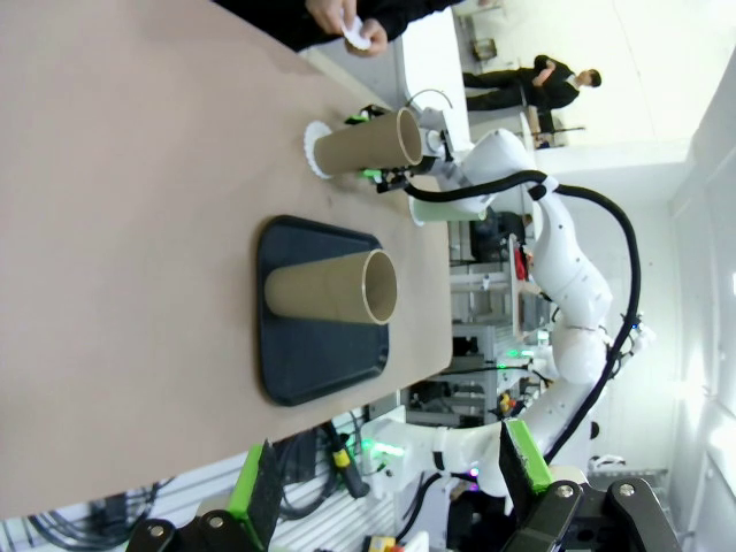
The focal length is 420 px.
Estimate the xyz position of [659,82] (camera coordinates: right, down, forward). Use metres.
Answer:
(3.088, -2.113, 3.269)

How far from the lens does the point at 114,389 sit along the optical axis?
13.53 inches

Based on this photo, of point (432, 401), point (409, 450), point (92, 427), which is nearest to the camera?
point (92, 427)

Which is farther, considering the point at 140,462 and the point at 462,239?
the point at 462,239

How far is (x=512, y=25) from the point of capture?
4.10 meters

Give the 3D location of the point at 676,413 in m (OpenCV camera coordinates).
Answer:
(3.458, 1.464, 3.590)

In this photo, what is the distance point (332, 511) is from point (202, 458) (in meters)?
0.60

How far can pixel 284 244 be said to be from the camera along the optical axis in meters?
0.56

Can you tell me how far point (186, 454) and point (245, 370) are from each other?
131 mm

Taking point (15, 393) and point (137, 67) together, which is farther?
point (137, 67)

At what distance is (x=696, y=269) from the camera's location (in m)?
3.08

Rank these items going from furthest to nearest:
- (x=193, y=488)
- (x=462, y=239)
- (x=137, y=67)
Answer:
(x=462, y=239) → (x=193, y=488) → (x=137, y=67)

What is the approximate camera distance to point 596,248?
4.30m

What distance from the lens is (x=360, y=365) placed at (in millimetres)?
737

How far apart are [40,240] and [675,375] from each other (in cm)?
519.3

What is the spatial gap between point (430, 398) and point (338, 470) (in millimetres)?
2205

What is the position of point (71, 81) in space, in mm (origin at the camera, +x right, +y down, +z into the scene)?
(-280, -191, 291)

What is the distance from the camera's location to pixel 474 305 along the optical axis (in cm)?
330.7

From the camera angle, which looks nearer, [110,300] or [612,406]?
[110,300]

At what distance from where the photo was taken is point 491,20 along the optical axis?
4.22 m

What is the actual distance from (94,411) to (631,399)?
508.6 cm

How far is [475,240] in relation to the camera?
10.780 ft

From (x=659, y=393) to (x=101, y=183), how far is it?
16.972ft
